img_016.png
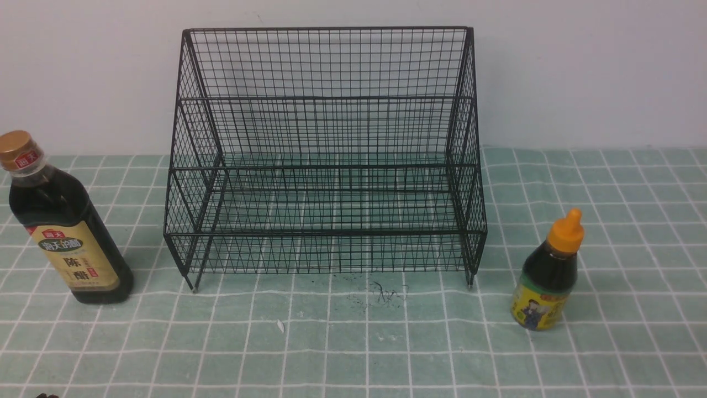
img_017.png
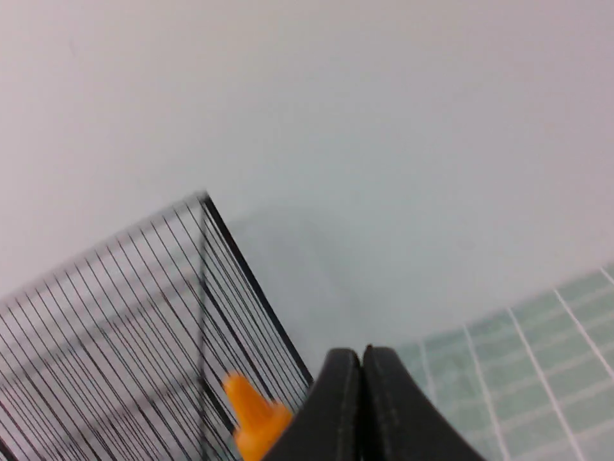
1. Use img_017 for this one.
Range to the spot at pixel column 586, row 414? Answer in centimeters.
40.3 centimeters.
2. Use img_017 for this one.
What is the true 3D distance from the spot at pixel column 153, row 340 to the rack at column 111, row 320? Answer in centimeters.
5.0 centimeters.
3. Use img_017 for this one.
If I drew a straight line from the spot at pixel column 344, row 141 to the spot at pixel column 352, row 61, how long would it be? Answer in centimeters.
7.4 centimeters.
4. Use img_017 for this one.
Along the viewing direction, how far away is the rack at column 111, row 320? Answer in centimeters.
65.2 centimeters.
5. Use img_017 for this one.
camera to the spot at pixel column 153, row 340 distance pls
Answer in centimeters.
65.0 centimeters.
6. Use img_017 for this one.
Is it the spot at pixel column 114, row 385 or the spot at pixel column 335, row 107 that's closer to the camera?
The spot at pixel column 335, row 107.
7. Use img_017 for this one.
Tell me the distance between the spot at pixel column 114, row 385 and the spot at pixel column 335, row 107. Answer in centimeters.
40.0 centimeters.
